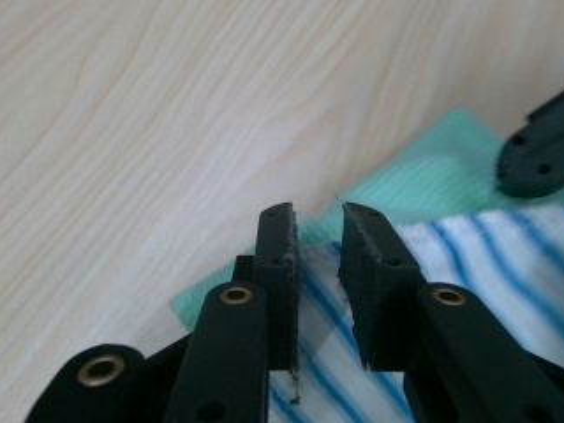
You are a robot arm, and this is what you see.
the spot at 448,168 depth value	7 inches
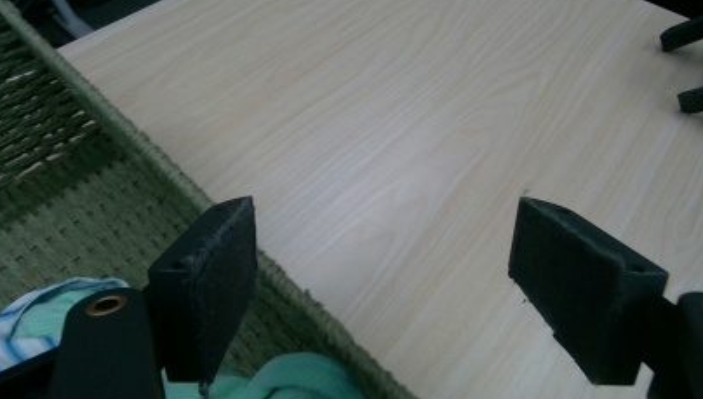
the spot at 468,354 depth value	9 inches
